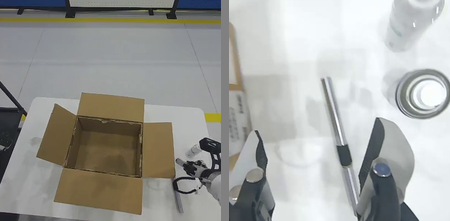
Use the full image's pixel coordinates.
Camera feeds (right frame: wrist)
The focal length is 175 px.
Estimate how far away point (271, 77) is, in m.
0.29
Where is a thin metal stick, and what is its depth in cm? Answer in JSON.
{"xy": [335, 127], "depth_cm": 26.2}
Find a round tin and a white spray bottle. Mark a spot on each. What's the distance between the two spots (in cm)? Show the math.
Round tin: pixel (423, 94), depth ≈ 13.6 cm
White spray bottle: pixel (415, 14), depth ≈ 12.1 cm
Difference across the image ≈ 5.8 cm
Depth difference = 13.6 - 12.1 = 1.5 cm
Total distance = √(difference across the image² + depth difference²) = √(5.8² + 1.5²) = 6.0 cm
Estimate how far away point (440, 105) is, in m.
0.14
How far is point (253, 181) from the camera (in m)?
0.08
